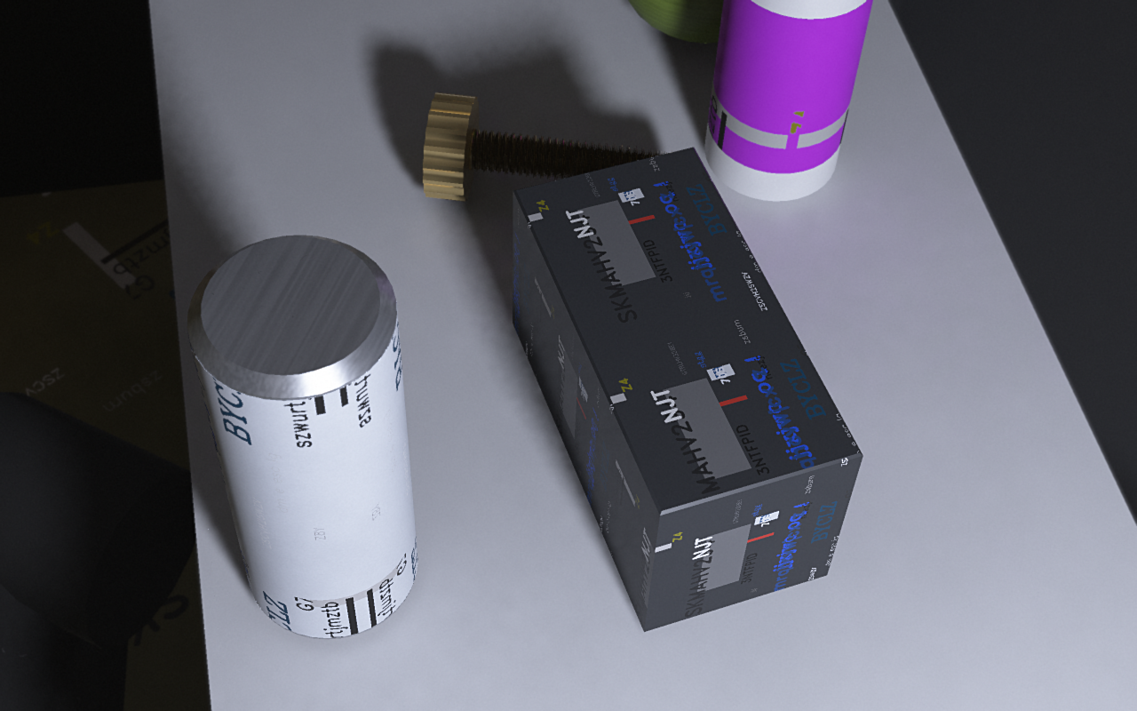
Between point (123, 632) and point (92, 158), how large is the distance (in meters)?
0.56

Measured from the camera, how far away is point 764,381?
1.630 feet

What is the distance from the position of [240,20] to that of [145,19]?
43.6 centimetres

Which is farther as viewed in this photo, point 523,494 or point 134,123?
point 134,123

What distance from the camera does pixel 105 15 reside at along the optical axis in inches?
42.62

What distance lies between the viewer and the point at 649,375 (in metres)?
0.50

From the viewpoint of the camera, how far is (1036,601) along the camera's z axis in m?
0.54

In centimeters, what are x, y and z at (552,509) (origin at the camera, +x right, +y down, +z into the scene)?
(-0.5, 5.0, 55.0)

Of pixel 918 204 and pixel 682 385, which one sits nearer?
pixel 682 385

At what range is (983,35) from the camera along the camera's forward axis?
2.77 m

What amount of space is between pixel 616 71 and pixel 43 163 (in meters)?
0.63

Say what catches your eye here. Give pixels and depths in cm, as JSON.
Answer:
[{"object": "can", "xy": [310, 429], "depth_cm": 42.7}]

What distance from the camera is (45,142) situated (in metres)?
1.16

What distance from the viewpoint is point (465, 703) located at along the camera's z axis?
0.51 metres

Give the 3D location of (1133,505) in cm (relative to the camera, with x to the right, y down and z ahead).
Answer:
(74.3, 19.7, 222.9)

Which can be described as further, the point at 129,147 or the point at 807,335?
the point at 129,147

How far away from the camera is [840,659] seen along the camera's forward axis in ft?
1.71

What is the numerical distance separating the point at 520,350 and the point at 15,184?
0.71m
